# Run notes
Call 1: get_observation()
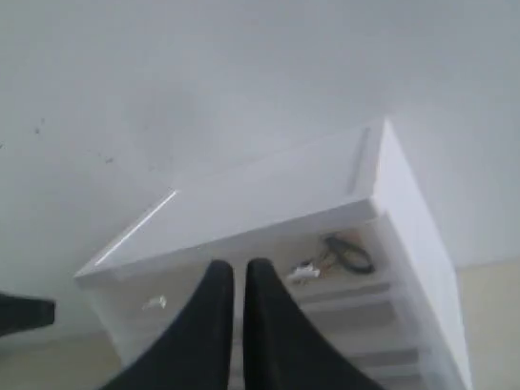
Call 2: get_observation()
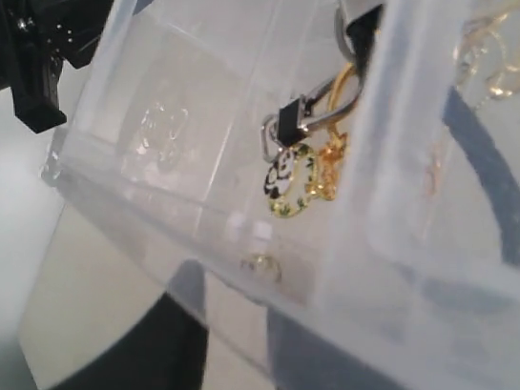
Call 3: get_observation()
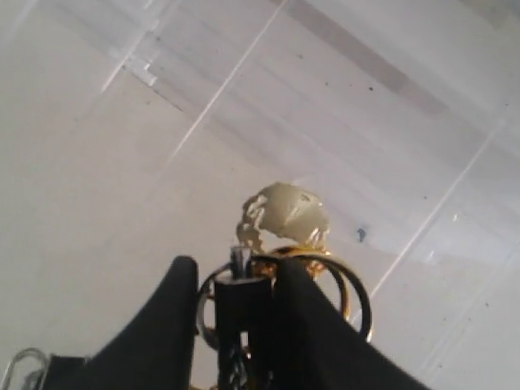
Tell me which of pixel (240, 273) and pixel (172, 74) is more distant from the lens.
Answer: pixel (172, 74)
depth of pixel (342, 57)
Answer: 28.8 centimeters
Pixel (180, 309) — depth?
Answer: 9.1 centimeters
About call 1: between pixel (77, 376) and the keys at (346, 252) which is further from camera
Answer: pixel (77, 376)
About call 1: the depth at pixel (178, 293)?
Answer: 50.3 centimeters
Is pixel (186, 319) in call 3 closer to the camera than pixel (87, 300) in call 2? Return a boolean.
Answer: true
